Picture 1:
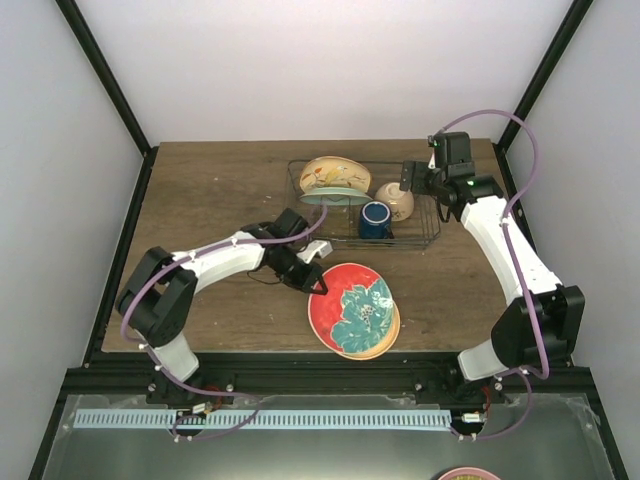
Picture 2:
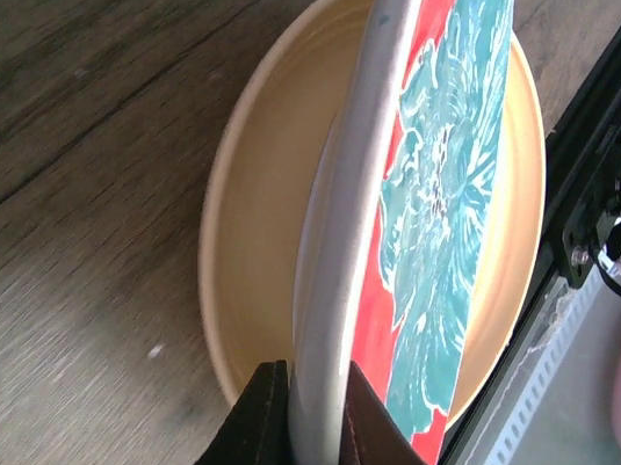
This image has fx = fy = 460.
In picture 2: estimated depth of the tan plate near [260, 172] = 15.8 centimeters
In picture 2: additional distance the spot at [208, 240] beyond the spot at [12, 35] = 2.9 centimeters
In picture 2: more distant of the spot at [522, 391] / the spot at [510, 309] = The spot at [522, 391]
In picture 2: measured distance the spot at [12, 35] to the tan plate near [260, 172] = 8.0 centimeters
